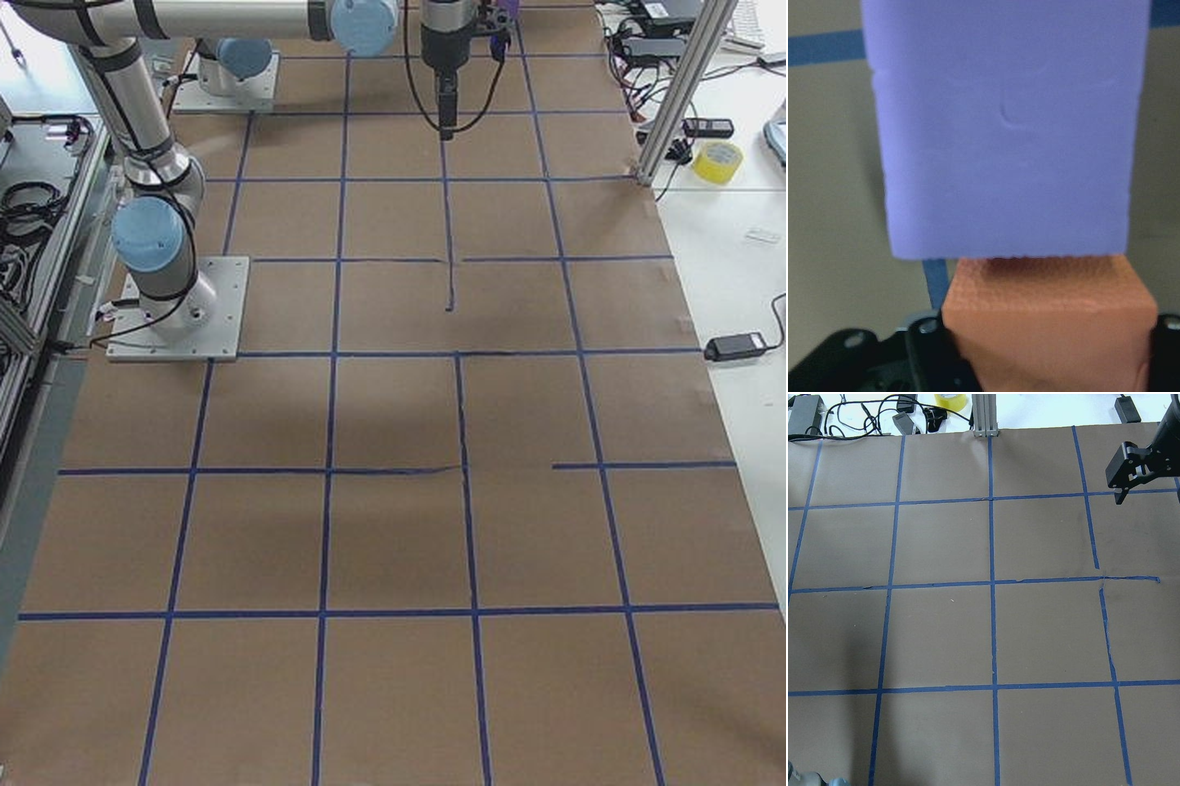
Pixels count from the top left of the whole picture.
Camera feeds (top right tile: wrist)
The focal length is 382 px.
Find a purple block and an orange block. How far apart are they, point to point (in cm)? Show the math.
Purple block: pixel (1006, 123), depth ≈ 8.4 cm
Orange block: pixel (1050, 315), depth ≈ 9.9 cm
Difference across the image ≈ 4.8 cm
Depth difference = 9.9 − 8.4 = 1.5 cm
Total distance = √(difference across the image² + depth difference²) = √(4.8² + 1.5²) = 5.0 cm
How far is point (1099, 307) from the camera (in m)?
0.099
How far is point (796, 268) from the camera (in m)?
0.168
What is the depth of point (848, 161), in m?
0.152
